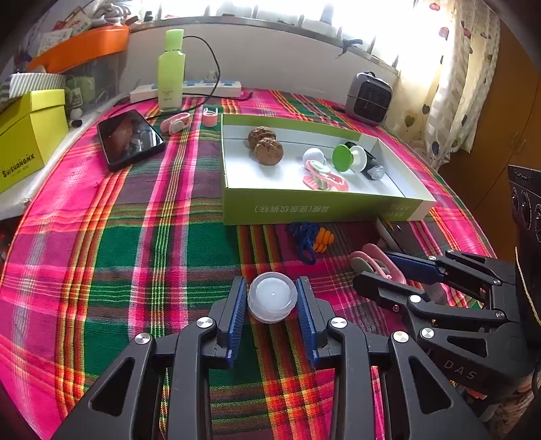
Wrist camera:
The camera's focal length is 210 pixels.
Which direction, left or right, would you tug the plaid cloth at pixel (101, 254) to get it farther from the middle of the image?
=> left
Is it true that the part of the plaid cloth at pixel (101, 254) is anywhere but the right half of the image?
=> yes
